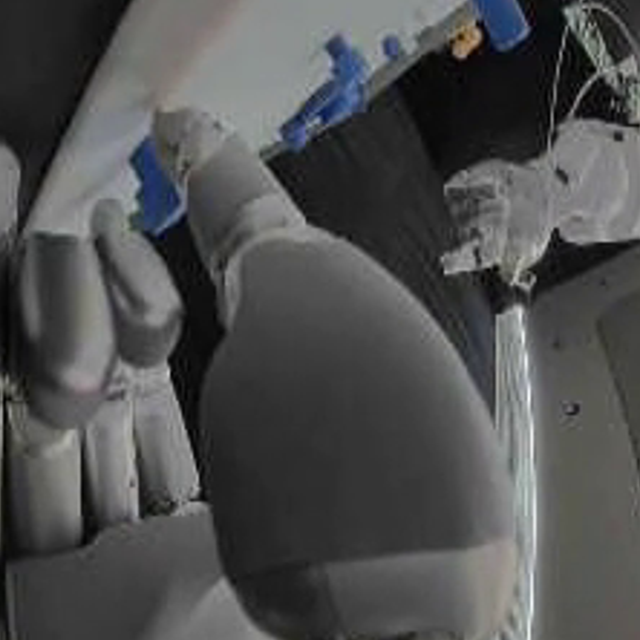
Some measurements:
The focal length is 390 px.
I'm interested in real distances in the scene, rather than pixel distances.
| dist pixel (x=503, y=18) to pixel (x=318, y=33) | 3 inches. |
| pixel (x=327, y=214) camera range | 48 inches. |
| distance from camera to pixel (x=367, y=234) | 56 inches. |
| deeper object, pixel (x=430, y=157) vs pixel (x=38, y=134) | Pixel (x=430, y=157). |
| larger camera distance pixel (x=318, y=33) or pixel (x=503, y=18) | Pixel (x=503, y=18). |
| est. distance pixel (x=367, y=234) to pixel (x=430, y=157) | 54 inches. |
| real distance pixel (x=327, y=214) to pixel (x=220, y=1) | 47 inches. |
